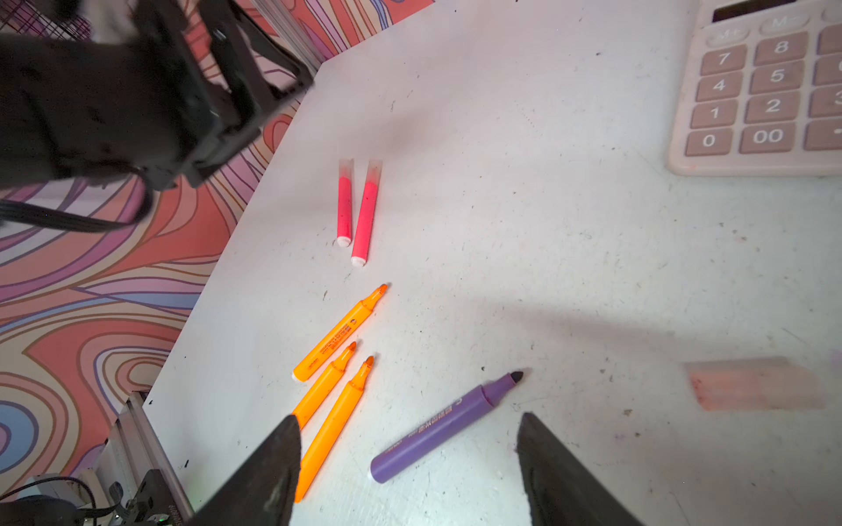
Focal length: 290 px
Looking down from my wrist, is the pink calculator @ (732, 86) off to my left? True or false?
False.
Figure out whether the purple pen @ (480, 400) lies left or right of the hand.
right
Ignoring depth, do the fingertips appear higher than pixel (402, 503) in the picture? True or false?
True.
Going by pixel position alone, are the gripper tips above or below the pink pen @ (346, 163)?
Below.
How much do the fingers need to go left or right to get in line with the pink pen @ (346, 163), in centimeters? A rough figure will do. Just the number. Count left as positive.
+7
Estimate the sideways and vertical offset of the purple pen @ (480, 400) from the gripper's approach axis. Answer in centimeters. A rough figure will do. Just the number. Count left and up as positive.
(-5, -6)
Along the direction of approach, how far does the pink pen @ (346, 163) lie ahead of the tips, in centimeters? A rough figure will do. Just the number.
36
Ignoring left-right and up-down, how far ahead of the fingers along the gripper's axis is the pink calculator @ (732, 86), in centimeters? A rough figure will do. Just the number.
13
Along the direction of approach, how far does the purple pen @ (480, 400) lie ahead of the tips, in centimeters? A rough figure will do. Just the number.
6
